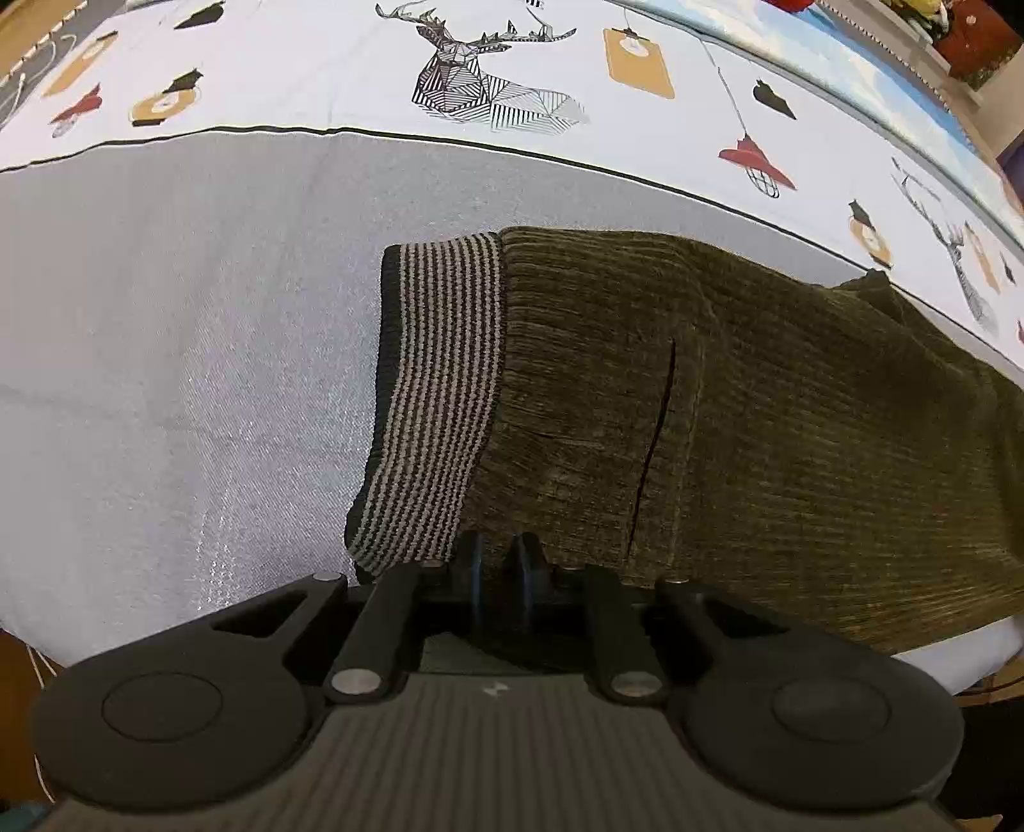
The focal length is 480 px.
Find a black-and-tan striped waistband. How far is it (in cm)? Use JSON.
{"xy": [436, 397], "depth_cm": 15.8}
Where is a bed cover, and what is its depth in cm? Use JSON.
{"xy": [192, 352], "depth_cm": 19.5}
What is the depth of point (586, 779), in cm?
4.3
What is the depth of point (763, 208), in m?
0.287
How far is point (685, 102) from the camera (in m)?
0.312
